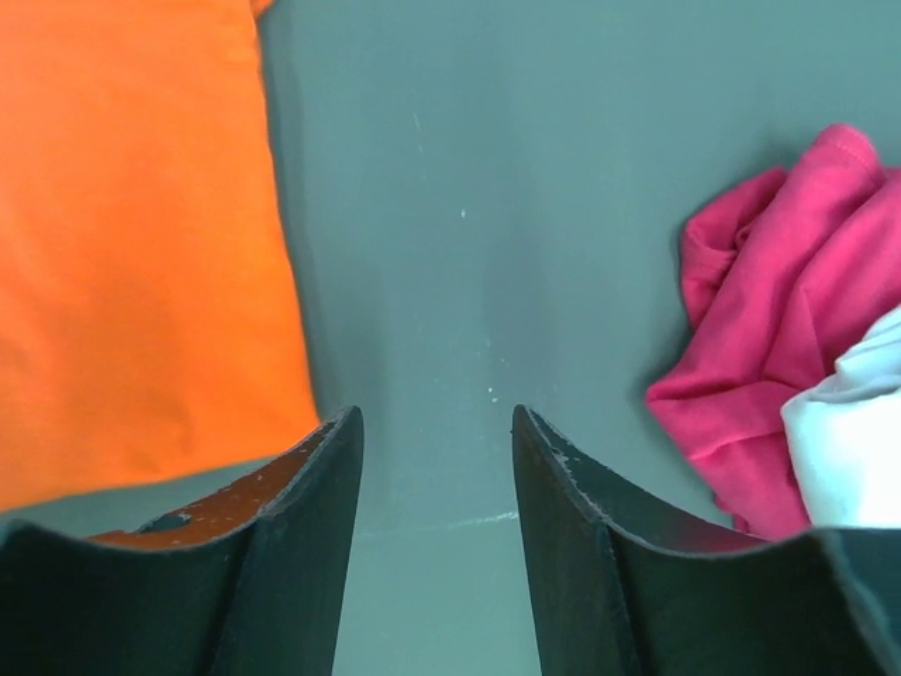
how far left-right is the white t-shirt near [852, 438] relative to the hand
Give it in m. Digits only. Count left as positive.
-0.148
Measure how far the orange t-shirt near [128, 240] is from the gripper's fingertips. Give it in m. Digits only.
0.159
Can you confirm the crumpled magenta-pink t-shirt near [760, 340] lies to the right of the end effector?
Yes.
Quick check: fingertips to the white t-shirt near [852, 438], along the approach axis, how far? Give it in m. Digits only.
0.018
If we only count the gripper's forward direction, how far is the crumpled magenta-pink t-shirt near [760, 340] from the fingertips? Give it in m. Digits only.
0.080
